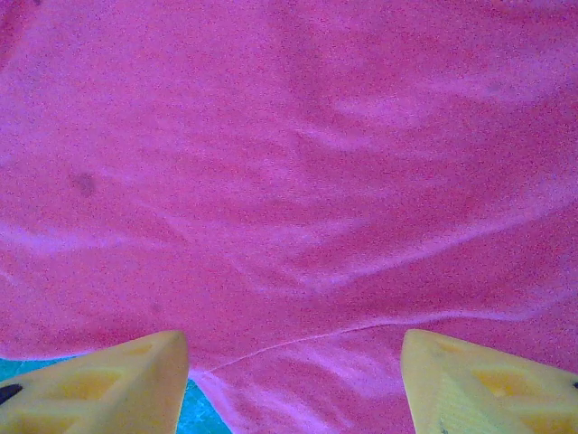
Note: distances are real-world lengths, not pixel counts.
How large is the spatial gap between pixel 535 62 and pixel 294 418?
0.207 metres

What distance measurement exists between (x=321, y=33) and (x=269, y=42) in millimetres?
24

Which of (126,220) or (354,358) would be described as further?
(126,220)

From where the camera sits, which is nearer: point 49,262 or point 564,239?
point 564,239

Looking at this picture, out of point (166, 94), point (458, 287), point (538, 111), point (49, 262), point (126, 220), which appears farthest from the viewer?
point (49, 262)

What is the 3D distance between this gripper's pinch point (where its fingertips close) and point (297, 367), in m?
0.110

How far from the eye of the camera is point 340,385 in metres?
0.187

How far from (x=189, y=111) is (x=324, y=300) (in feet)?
0.385

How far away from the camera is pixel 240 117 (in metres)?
0.170

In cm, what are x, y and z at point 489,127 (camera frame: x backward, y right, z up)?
(-13.9, 7.8, 3.4)

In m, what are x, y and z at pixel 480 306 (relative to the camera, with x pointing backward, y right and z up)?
(-0.156, 0.083, -0.041)

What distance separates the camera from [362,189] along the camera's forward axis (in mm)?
160

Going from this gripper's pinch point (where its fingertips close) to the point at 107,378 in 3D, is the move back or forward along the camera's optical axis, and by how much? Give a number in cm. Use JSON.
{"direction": "back", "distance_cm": 2.2}

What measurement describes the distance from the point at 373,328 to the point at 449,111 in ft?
0.346

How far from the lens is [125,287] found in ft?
0.716

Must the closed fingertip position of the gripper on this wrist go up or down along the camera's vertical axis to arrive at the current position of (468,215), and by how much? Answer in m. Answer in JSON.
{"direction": "up", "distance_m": 0.035}

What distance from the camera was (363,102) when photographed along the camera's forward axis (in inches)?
5.96

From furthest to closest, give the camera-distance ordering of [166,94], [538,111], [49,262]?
[49,262], [166,94], [538,111]

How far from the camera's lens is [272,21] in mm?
155

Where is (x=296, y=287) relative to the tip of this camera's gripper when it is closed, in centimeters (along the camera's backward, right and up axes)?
(-8.8, 0.2, -0.2)

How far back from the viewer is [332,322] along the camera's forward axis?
0.179m

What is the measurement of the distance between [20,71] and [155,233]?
0.125m

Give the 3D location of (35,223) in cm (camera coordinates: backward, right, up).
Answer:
(-23.0, -16.9, -0.6)

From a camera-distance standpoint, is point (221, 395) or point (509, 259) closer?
point (509, 259)

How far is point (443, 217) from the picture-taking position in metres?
0.152

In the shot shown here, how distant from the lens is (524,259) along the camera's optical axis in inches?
5.75

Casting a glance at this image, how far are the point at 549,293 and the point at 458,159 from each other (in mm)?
68
